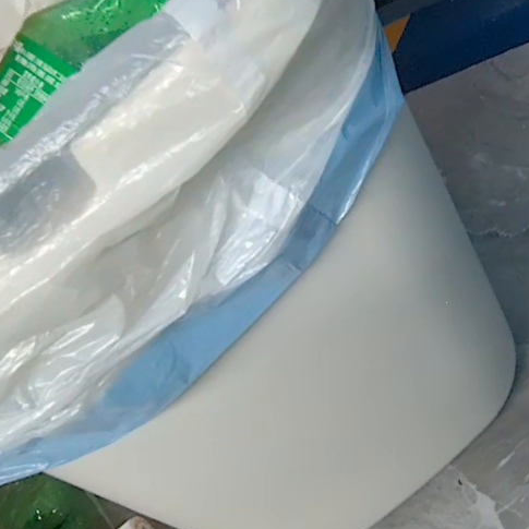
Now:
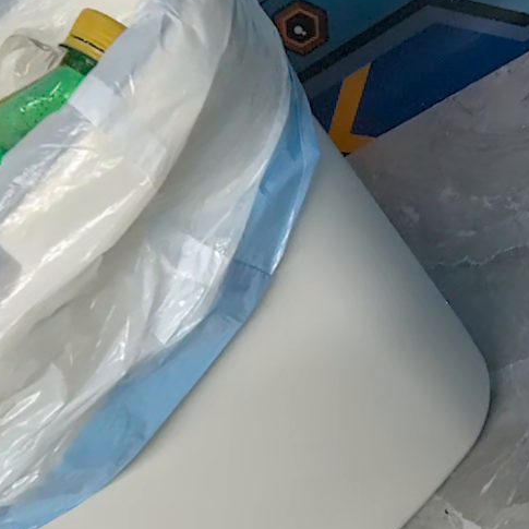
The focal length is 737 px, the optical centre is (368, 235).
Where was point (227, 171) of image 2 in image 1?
[308, 109]
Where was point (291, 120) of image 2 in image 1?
[376, 62]
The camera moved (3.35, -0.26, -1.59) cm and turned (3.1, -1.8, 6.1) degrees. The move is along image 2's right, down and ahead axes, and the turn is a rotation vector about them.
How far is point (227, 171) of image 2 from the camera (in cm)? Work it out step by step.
In image 1: (308, 109)
Lens distortion: small, but non-square pixels can throw off triangulation
Depth ≈ 24.3 cm
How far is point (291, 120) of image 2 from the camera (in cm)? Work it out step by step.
In image 1: (376, 62)
Lens distortion: small, but non-square pixels can throw off triangulation
Depth ≈ 26.4 cm
